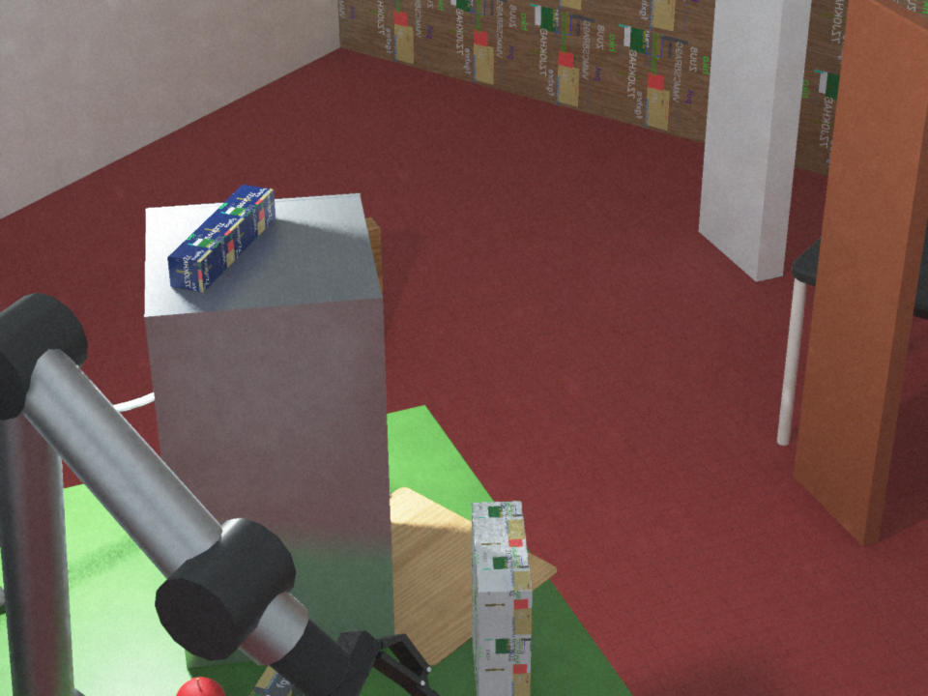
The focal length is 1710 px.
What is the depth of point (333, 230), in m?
2.01
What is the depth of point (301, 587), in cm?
206.6
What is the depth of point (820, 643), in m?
3.35
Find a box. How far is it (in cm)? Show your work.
Pixel: (501, 600)
Opposite edges: (472, 598), (531, 598)
Size in pixels = 531 - 472 = 59 px
Actual size ≈ 6.8 cm
Depth = focal length × actual size / size in pixels = 1710 × 6.8 / 59 = 197.1 cm
